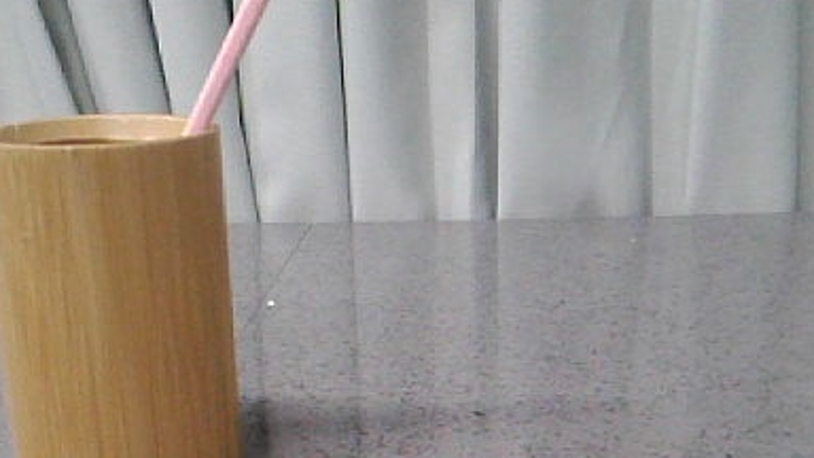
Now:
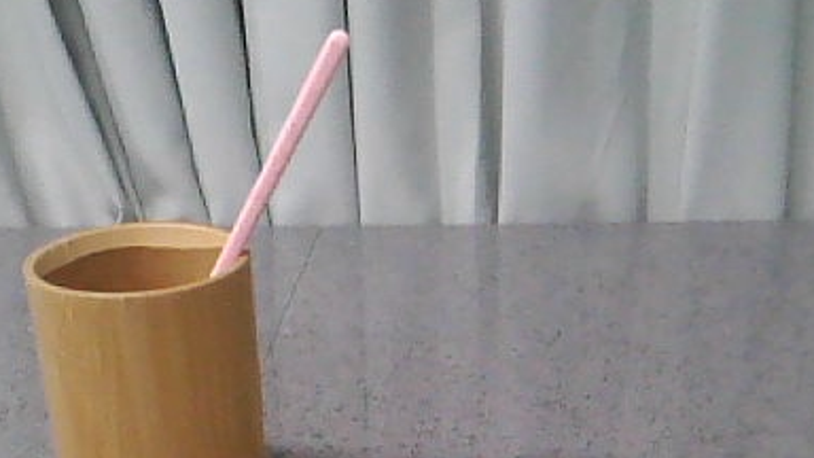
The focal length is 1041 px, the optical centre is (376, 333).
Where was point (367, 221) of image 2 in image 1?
[360, 218]
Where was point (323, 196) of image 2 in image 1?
[312, 194]
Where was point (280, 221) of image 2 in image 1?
[269, 219]
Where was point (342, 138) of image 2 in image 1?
[333, 130]
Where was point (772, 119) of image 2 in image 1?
[780, 105]
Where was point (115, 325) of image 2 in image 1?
[60, 185]
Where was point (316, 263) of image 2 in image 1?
[305, 251]
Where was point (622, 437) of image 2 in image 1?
[633, 385]
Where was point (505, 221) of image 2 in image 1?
[504, 216]
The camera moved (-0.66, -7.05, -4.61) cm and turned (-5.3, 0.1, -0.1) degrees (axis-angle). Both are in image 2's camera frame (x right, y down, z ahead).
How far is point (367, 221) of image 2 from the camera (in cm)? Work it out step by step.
Same point in image 1: (360, 218)
Lens distortion: small
Corrected for the turn = (360, 218) rotated by (5.3, -0.1, 0.1) degrees = (358, 119)
Disparity in y = 119 − 221 = -102 px
Pixels from centre = 119 − 333 = -214 px
Depth = (focal length × move down − pixels from centre × move ahead) ÷ disparity = (1041 × (-7.05) − (-214) × (-4.61)) ÷ (-102) = (-7339.05 − 986.54) ÷ (-102) = -8325.59 ÷ (-102) = 81.6 cm
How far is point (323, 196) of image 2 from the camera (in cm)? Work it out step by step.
Same point in image 1: (312, 194)
Lens distortion: small
Corrected for the turn = (312, 194) rotated by (5.3, -0.1, 0.1) degrees = (309, 94)
Disparity in y = 94 − 196 = -102 px
Pixels from centre = 94 − 333 = -239 px
Depth = (focal length × move down − pixels from centre × move ahead) ÷ disparity = (1041 × (-7.05) − (-239) × (-4.61)) ÷ (-102) = (-7339.05 − 1101.79) ÷ (-102) = -8440.84 ÷ (-102) = 82.8 cm
